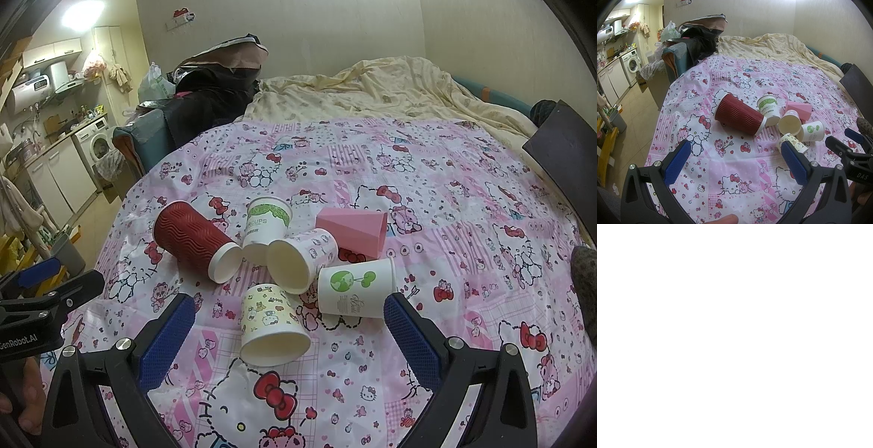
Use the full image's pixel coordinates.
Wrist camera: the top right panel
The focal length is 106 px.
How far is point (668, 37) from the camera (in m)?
0.695
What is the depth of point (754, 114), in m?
0.269
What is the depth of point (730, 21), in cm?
113.0
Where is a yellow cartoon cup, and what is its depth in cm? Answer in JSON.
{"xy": [795, 143], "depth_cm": 21.8}
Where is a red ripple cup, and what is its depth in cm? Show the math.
Location: (739, 114)
Edges: (729, 126), (744, 103)
Span in the image = √((744 - 729)² + (126 - 103)²) = 27 px
Real span ≈ 7.4 cm
Distance = focal length × real span / span in the image = 106 × 7.4 / 27 = 29.1 cm
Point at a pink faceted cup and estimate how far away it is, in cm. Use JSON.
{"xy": [799, 110], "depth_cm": 32.3}
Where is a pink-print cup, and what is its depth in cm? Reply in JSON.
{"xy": [790, 122], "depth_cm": 27.1}
